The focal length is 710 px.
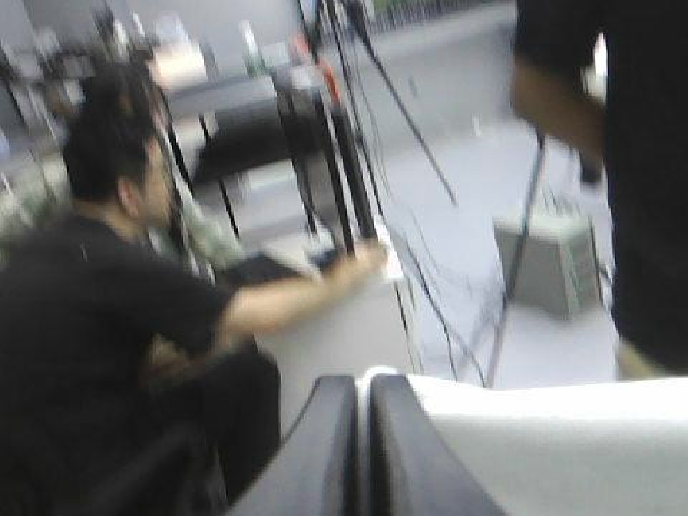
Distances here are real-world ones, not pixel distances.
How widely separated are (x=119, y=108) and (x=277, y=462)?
1.304m

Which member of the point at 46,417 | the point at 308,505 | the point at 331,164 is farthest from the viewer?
the point at 331,164

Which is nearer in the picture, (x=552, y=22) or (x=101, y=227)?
(x=552, y=22)

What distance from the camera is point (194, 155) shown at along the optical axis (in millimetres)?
2563

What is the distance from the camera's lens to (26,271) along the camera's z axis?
4.000ft

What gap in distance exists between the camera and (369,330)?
6.426 feet

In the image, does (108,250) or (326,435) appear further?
(108,250)

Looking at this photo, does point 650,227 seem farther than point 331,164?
No

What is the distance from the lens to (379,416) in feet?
0.331

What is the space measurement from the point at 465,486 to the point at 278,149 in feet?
8.316

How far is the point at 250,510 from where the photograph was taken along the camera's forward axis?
7.8 cm

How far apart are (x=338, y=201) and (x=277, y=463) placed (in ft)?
6.037

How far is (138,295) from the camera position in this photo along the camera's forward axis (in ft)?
4.091

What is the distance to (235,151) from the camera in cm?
255.7

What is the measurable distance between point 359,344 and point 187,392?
0.631 m

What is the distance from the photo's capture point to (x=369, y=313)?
6.377ft

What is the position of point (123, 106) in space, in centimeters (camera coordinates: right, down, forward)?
(-40.0, -27.6, 129.9)

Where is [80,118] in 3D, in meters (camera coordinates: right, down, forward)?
(-0.474, -0.253, 1.293)

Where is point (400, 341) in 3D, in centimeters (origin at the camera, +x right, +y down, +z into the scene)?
(15.8, 23.4, 197.8)

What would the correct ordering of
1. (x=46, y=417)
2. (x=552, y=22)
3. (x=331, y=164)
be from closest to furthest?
(x=552, y=22) < (x=46, y=417) < (x=331, y=164)

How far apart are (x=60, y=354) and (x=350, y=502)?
121.3 centimetres

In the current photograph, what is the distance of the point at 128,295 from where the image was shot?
124.1 centimetres

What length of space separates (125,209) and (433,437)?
1.314 metres
